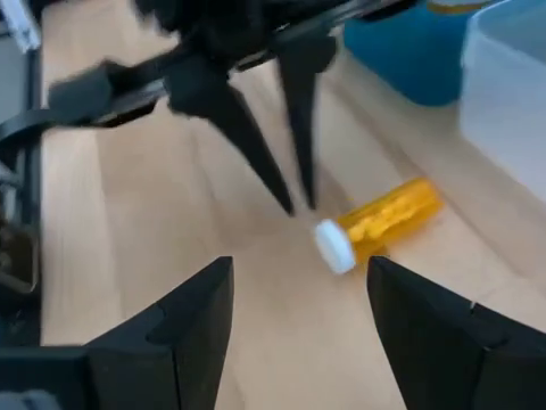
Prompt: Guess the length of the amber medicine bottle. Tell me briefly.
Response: Around 7 cm long.

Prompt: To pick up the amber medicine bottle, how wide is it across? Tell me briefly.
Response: The amber medicine bottle: about 2 cm.

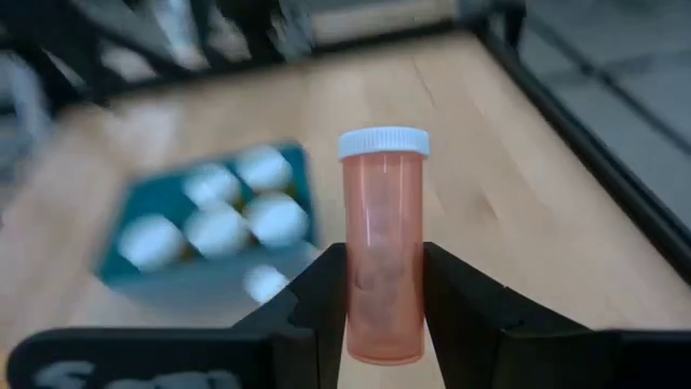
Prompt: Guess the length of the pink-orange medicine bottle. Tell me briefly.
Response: Around 6 cm long.

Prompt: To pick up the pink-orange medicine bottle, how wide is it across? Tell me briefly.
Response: The pink-orange medicine bottle: about 2 cm.

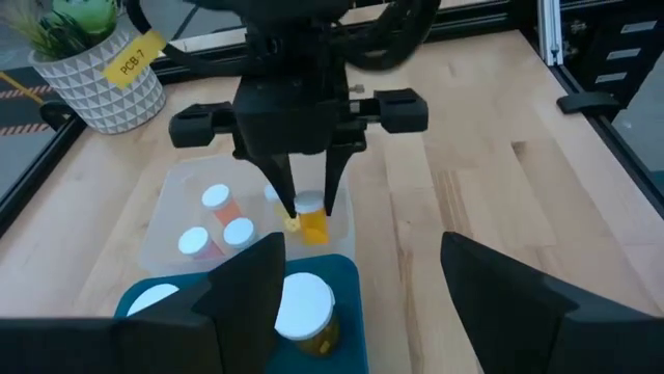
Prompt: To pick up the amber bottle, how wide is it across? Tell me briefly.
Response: The amber bottle: about 2 cm.

